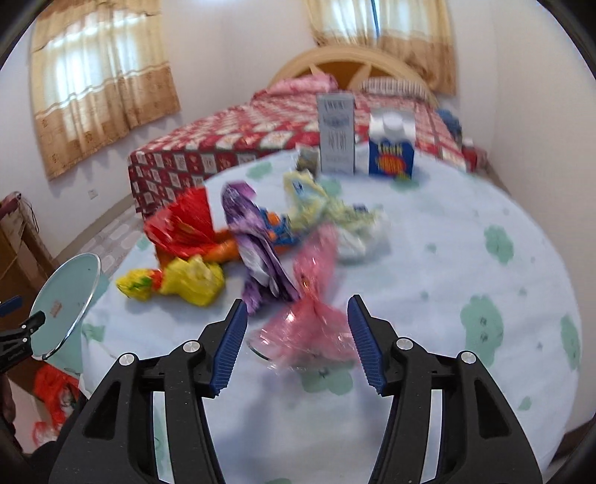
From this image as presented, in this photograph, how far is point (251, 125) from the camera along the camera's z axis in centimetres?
73.6

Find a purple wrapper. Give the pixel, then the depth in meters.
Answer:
(257, 253), 0.166 meters

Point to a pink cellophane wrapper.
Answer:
(313,324)

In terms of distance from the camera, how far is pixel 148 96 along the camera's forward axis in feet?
5.120

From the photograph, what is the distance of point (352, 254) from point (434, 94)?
7.977 ft

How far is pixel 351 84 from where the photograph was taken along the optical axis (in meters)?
1.910

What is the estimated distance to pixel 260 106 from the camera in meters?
1.425

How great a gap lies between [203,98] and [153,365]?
2947mm

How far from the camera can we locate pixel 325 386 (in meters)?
0.127

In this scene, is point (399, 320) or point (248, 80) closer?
point (399, 320)

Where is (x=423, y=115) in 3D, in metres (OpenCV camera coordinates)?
(0.642, -0.640, 0.883)

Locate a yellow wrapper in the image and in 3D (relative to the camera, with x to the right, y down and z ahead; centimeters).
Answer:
(179, 279), at (-9.1, 2.8, 16.5)

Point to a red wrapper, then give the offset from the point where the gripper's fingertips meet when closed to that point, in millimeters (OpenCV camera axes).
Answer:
(186,223), offset (-98, -55, 61)

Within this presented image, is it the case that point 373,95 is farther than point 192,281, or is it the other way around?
point 373,95

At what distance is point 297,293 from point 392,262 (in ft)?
0.318

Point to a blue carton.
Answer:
[391,153]

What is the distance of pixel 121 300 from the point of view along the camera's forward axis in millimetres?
184

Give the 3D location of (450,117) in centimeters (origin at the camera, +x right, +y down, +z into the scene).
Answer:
(140.2, -113.4, 147.2)

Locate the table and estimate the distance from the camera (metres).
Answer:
(466, 261), 0.185 metres

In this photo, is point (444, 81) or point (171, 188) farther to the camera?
point (444, 81)

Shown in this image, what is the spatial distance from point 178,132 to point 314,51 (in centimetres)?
182.5

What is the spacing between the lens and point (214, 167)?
2.484ft

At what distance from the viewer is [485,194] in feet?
0.862
